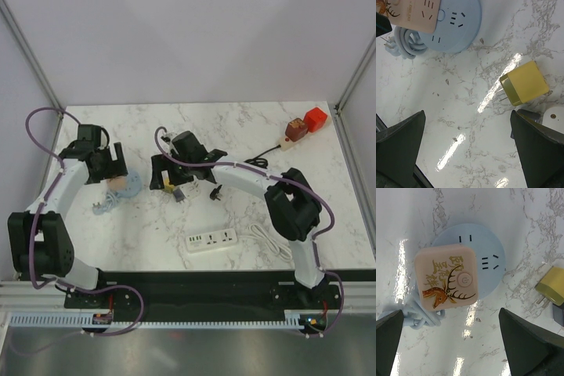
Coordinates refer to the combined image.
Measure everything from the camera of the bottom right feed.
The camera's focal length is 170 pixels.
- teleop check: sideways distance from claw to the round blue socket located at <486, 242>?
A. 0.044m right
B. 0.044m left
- A. 0.044m right
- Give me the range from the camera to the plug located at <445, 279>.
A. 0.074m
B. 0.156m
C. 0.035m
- B. 0.156m
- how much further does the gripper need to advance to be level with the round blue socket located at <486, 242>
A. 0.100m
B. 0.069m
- A. 0.100m
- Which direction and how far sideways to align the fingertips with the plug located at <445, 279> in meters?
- 0.004m left.
